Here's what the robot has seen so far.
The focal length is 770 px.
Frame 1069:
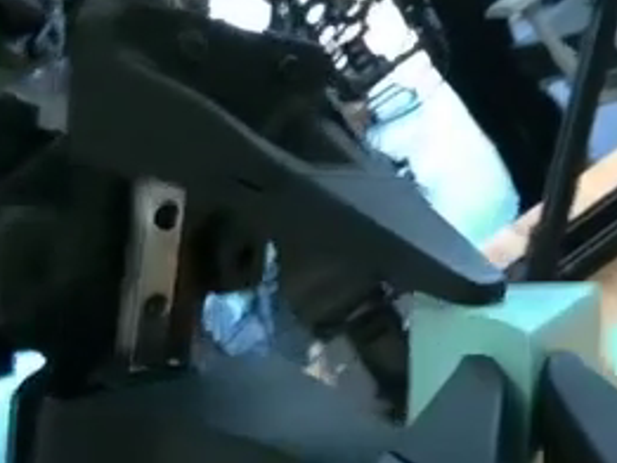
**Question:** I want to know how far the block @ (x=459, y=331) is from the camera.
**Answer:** About 107 mm.

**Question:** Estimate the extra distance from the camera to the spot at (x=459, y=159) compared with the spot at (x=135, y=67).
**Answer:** About 3215 mm.

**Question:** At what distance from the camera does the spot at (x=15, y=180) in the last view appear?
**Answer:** About 162 mm.

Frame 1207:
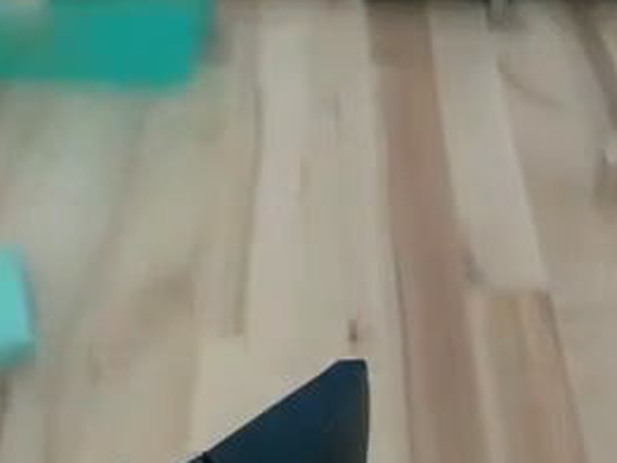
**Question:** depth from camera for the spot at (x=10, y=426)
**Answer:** About 349 mm.

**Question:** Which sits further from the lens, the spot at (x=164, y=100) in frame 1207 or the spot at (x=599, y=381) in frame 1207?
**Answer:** The spot at (x=164, y=100) in frame 1207.

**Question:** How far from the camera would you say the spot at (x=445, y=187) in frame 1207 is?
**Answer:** About 442 mm.

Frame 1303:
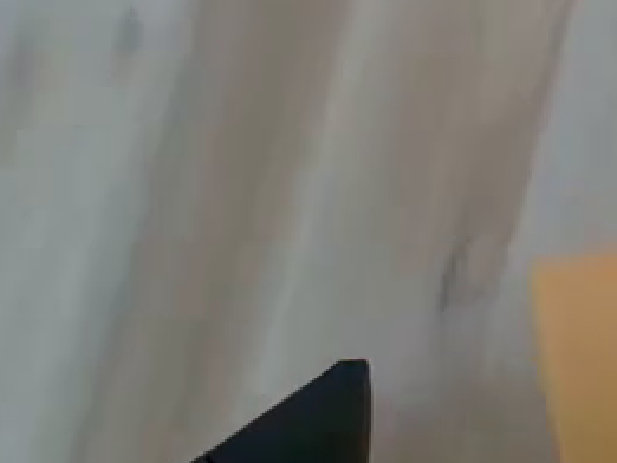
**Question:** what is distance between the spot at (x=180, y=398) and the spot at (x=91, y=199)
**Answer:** About 49 mm.

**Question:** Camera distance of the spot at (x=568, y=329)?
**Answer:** About 138 mm.

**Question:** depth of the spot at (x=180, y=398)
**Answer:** About 164 mm.

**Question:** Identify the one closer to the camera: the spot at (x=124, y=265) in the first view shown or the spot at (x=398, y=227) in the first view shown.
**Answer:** The spot at (x=398, y=227) in the first view shown.

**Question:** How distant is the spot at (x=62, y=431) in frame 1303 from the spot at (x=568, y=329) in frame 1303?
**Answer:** About 109 mm.

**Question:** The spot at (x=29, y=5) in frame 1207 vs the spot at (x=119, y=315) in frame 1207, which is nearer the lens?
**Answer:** The spot at (x=119, y=315) in frame 1207.

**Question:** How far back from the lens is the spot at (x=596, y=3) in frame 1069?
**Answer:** About 602 mm.

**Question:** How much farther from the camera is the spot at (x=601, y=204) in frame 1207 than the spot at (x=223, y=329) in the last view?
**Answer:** 267 mm.

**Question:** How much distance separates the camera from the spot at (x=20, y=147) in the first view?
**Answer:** About 163 mm.

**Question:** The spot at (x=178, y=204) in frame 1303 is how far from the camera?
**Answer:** About 172 mm.

